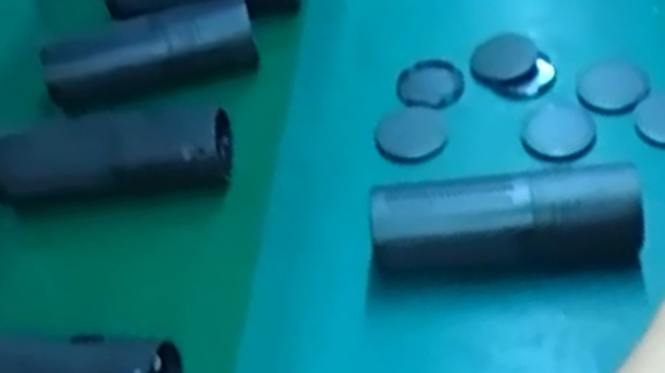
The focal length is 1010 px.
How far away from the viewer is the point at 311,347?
71.4 cm

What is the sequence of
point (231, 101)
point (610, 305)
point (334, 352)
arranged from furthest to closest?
point (231, 101) > point (334, 352) > point (610, 305)

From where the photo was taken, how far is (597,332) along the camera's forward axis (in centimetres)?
58.2

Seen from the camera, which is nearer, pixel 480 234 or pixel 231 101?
pixel 480 234

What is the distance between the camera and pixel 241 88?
0.865 m

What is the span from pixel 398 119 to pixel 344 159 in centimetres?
9.1

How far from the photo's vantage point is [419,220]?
0.610 metres

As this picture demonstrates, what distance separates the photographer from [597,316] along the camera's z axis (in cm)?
58.6

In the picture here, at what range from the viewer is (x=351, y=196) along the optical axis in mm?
762

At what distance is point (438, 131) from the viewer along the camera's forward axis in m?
0.725

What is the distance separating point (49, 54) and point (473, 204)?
0.379 m

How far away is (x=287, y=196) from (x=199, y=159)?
0.255 feet

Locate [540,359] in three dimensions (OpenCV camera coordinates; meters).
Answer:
(0.119, 0.100, 0.579)

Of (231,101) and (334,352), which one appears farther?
(231,101)

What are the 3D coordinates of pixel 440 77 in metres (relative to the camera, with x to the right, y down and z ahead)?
(0.081, -0.082, 0.754)

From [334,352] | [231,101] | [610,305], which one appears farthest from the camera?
[231,101]

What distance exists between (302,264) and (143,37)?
0.732 ft

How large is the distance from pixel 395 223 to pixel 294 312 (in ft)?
0.490

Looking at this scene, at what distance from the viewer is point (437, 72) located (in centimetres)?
76.0

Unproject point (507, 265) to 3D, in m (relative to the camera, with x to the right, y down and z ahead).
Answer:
(0.108, 0.049, 0.624)

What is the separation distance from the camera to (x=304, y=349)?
715mm

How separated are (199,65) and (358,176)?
0.532 ft

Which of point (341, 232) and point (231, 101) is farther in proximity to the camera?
point (231, 101)
